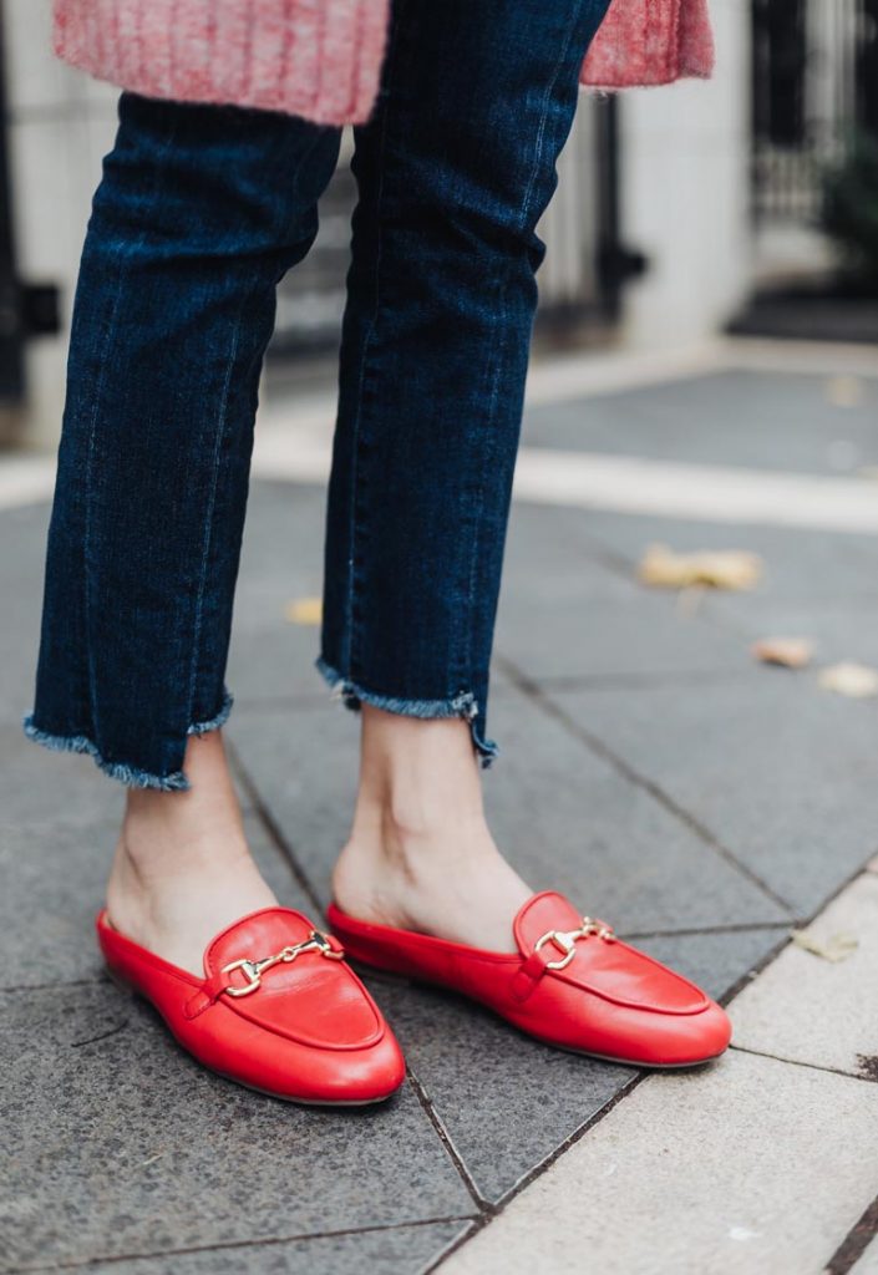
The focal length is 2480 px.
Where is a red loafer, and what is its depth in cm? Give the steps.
Location: (561, 984)
Endpoints: (326, 914), (729, 1032)
Span in pixels = √((729 − 326)² + (1032 − 914)²) = 420 px
Actual span ≈ 23.5 cm
Depth = focal length × actual span / span in pixels = 2480 × 23.5 / 420 = 138.8 cm
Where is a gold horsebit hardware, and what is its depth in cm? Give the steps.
Location: (278, 959)
Endpoints: (223, 988), (328, 941)
Span in pixels = √((328 − 223)² + (988 − 941)²) = 115 px
Actual span ≈ 6.3 cm
Depth = focal length × actual span / span in pixels = 2480 × 6.3 / 115 = 135.9 cm
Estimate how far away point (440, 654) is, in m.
1.410
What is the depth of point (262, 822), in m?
1.737
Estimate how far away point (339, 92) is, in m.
1.215
